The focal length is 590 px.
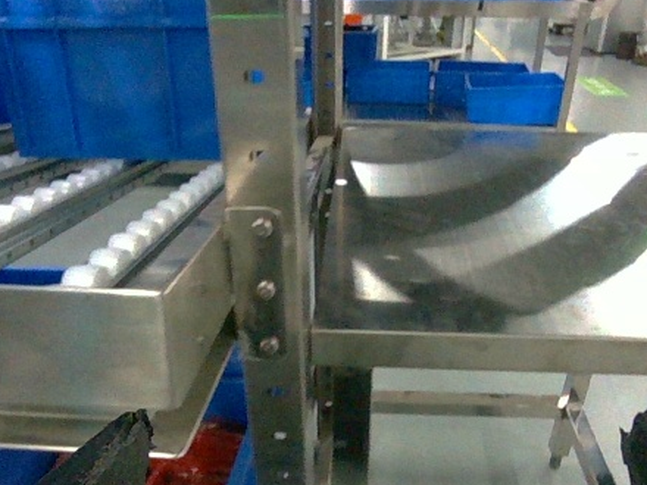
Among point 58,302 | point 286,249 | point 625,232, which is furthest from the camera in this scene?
point 625,232

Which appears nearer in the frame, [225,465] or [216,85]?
[216,85]

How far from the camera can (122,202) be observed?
30.11 inches

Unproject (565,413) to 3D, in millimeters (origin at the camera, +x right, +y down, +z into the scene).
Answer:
(525, 373, 1249)

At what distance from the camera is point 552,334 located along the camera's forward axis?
1.565 feet

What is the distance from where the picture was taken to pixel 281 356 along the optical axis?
45.0cm

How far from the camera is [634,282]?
554mm

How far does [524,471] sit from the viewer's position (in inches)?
52.19

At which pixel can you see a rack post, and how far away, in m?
[266, 299], 0.425 m

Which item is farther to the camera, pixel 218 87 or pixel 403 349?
pixel 403 349

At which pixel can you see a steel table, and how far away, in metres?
(525, 253), 0.614 metres

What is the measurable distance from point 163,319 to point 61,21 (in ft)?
1.874

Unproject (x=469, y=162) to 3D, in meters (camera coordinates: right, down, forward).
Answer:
(0.218, -0.118, 0.894)

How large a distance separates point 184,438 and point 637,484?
0.277 meters

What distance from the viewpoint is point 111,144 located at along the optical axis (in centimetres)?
77.1

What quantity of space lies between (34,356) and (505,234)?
1.665ft

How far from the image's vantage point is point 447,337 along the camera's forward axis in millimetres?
479

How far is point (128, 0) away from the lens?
711 mm

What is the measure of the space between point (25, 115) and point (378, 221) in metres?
0.472
